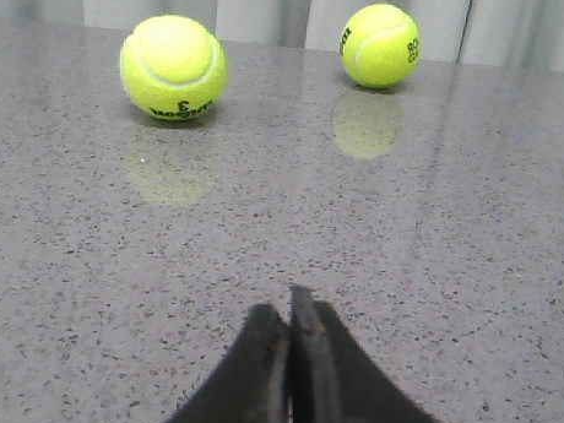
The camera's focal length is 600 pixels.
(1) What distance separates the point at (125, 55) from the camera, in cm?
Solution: 37.8 cm.
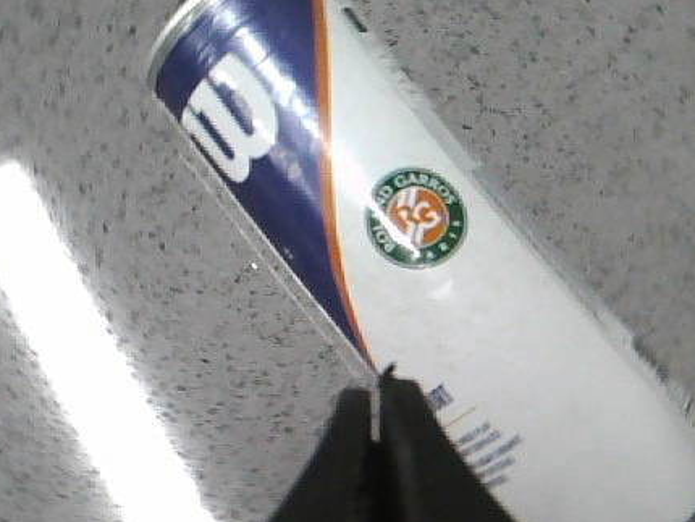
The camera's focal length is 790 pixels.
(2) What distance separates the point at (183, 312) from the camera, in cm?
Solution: 29.4 cm.
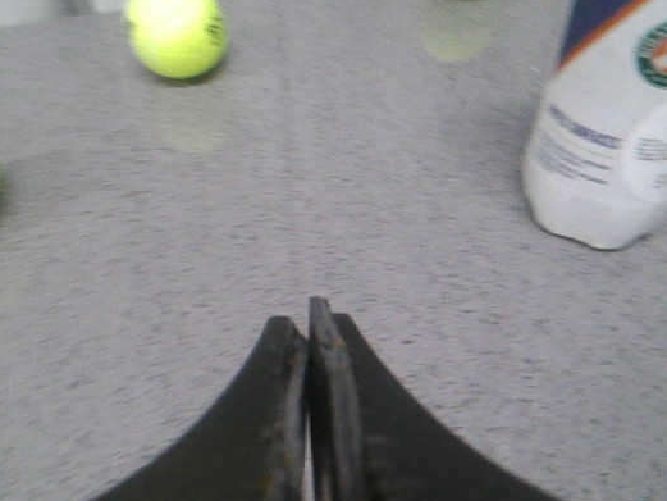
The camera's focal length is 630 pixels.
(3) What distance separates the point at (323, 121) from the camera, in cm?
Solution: 41.4 cm.
